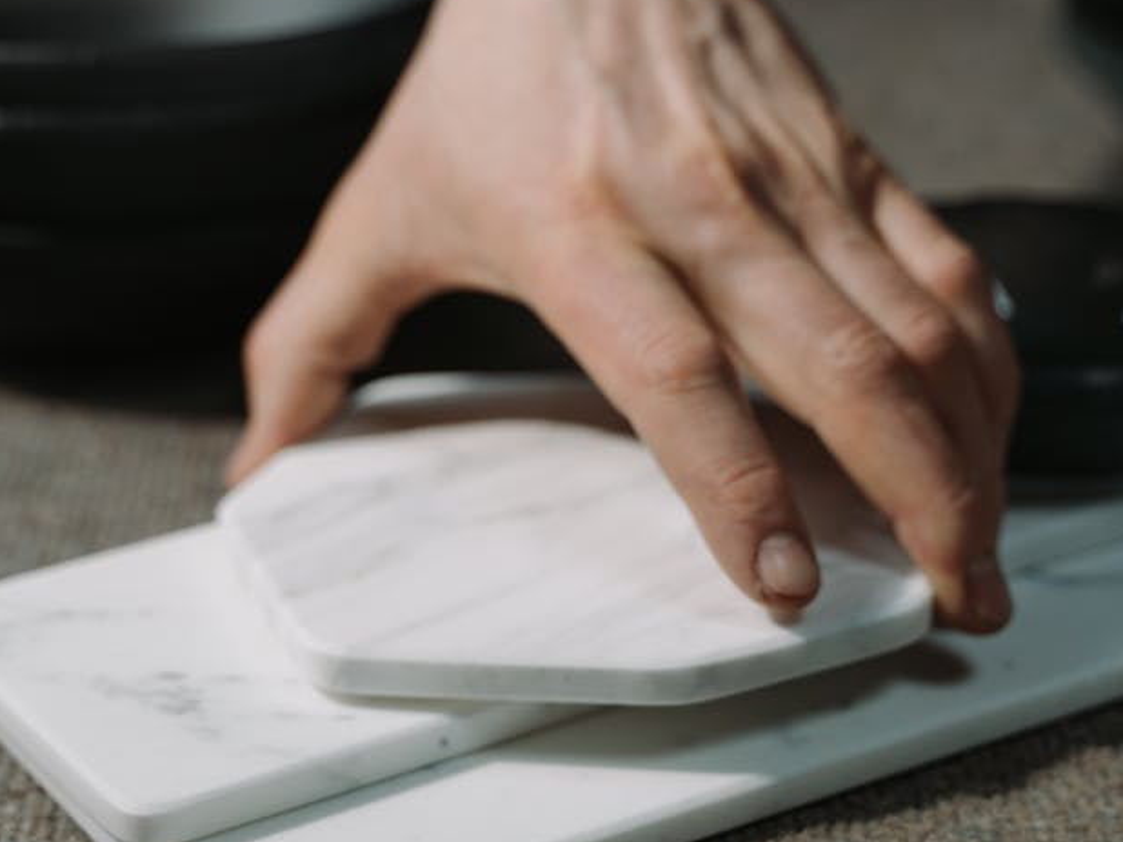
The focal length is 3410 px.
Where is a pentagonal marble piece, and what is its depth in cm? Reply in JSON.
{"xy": [546, 573], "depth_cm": 80.3}
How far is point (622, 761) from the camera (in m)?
0.774
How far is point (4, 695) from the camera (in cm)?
78.9
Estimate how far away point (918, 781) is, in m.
0.789
